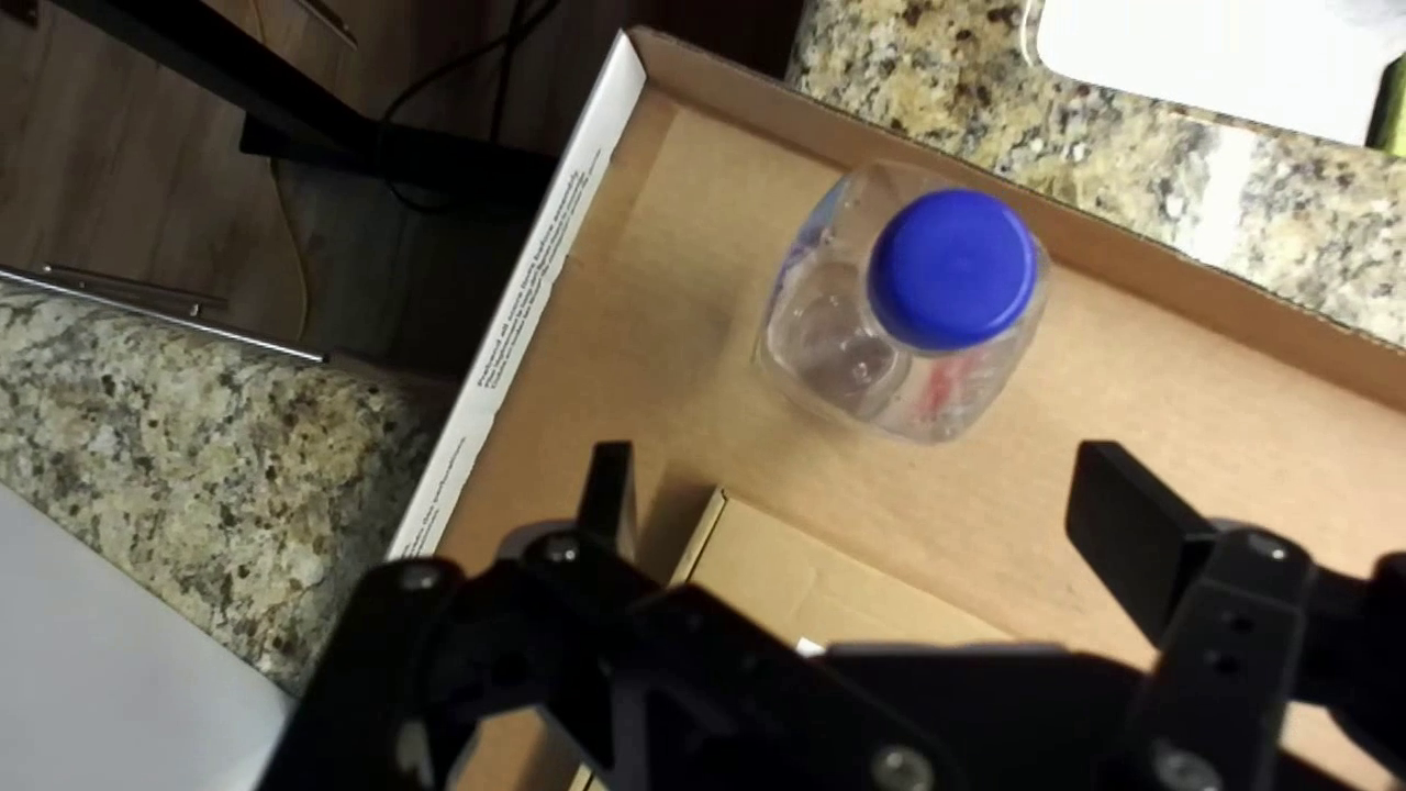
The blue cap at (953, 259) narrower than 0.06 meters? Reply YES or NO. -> YES.
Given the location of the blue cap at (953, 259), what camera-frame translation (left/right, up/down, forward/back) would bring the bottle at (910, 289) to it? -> Right: 0.008 meters, up: 0.005 meters, back: 0.001 meters.
